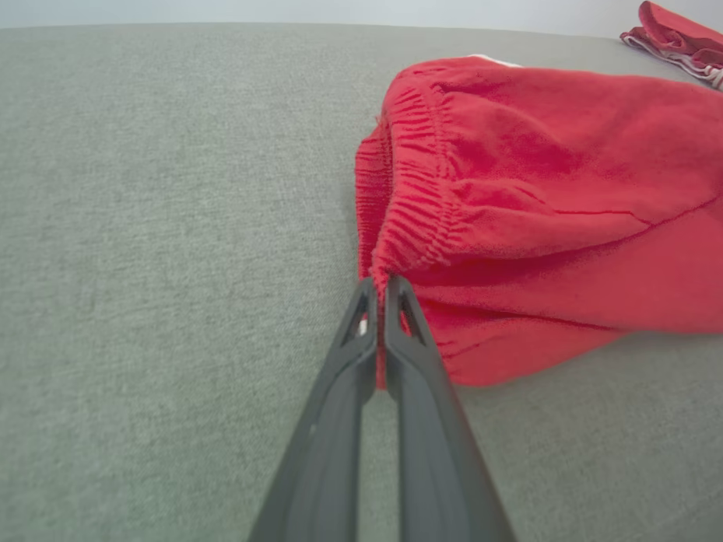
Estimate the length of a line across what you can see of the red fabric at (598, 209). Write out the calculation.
Physical size: about 12.2 cm
Edges: (572, 71), (623, 334)
Size in the image = sqrt((623 - 572)^2 + (334 - 71)^2) = 268 px
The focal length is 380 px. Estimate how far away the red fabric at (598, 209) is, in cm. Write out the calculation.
Depth = focal length * physical size / size in the image = 380 * 12.2 / 268 = 17.3 cm
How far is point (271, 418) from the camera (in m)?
0.129
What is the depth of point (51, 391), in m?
0.124
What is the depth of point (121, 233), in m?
0.161
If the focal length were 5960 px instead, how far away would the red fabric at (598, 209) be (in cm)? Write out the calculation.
Depth = focal length * physical size / size in the image = 5960 * 12.2 / 268 = 271.3 cm
